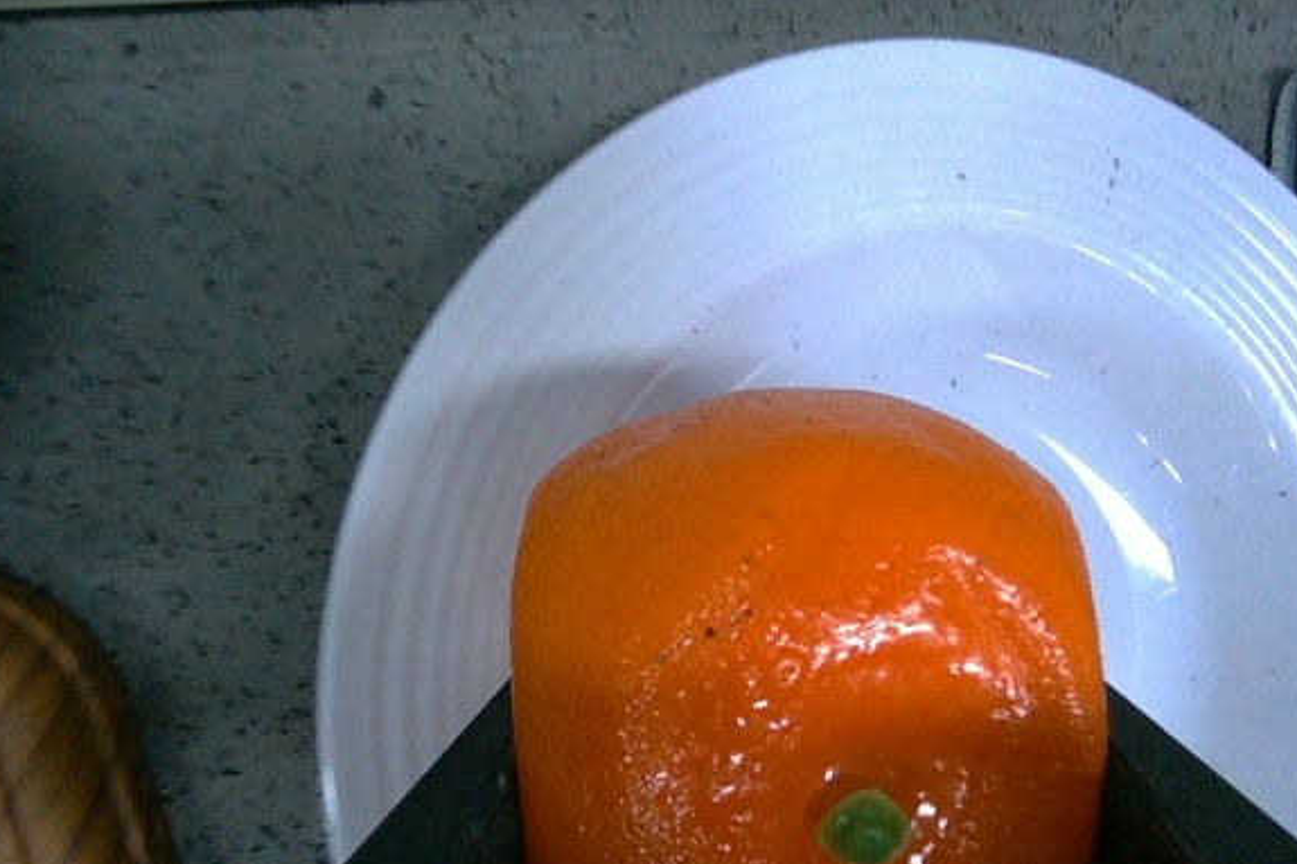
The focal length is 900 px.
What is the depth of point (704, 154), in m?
0.148
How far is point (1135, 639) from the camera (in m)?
0.191
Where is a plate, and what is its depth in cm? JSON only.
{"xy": [980, 231], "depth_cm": 16.7}
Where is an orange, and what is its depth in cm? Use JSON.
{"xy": [810, 680], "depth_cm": 7.2}
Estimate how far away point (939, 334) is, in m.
0.173
